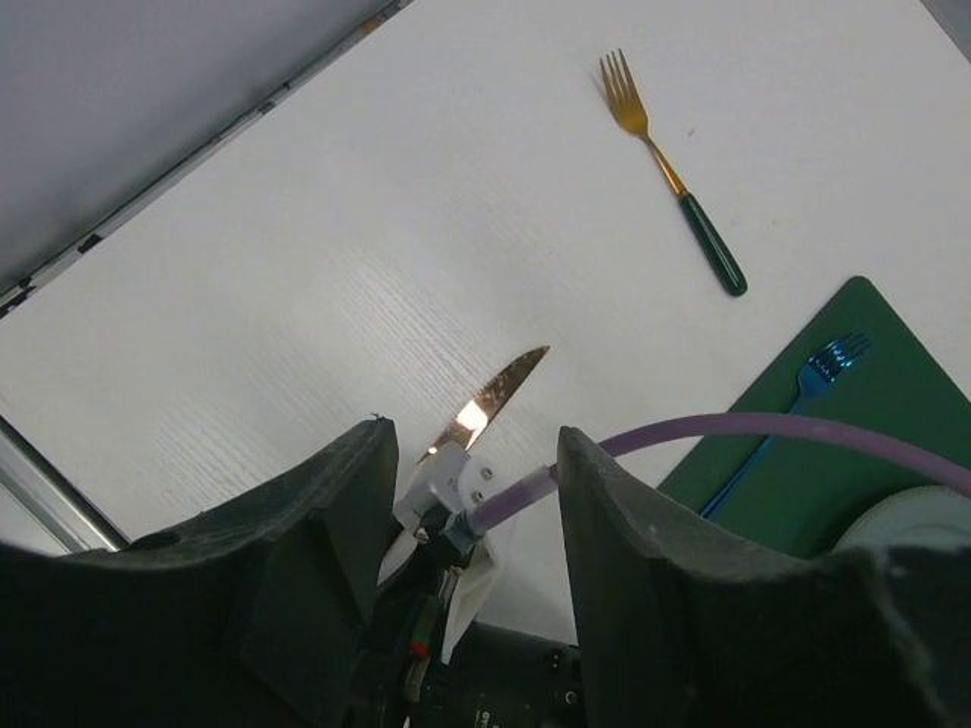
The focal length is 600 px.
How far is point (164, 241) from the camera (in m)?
0.355
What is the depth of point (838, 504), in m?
0.429
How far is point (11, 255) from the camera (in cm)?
34.5
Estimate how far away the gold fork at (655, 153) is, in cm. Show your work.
Real size ~ 19.2 cm
Edge pixels: (603, 58), (733, 295)
Size in pixels = sqrt((733 - 603)**2 + (295 - 58)**2) = 270 px
Distance from the camera = focal length * real size / size in pixels = 600 * 19.2 / 270 = 42.7 cm
